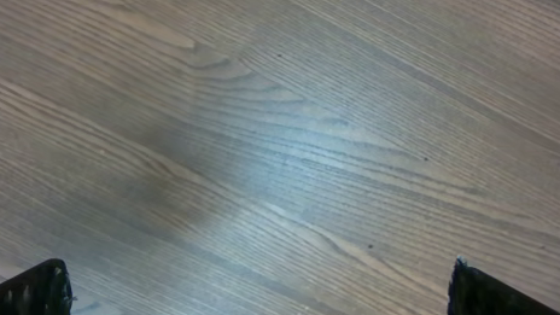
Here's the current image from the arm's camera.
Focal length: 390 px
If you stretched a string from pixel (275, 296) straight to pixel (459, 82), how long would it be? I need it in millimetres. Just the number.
322
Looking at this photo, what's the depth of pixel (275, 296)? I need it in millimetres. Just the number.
427
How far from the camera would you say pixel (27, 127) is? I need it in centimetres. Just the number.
38.0
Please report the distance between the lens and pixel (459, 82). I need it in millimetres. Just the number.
464
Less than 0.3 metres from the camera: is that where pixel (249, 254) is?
no
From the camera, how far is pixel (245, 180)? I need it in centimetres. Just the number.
41.9
